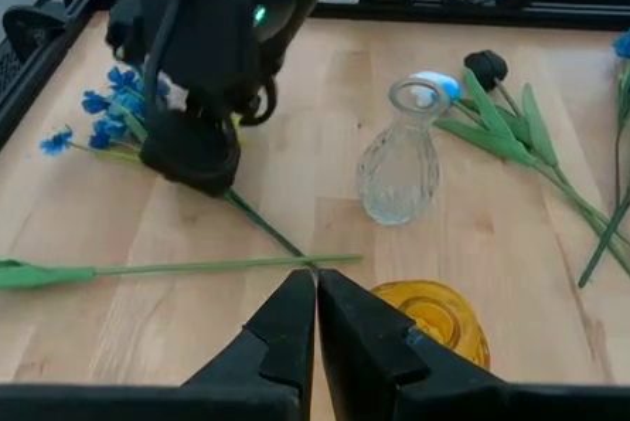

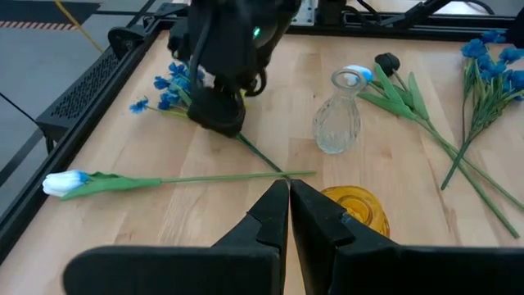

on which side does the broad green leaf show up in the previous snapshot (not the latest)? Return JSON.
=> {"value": "right"}
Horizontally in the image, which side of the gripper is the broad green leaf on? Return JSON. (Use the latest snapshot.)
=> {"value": "right"}
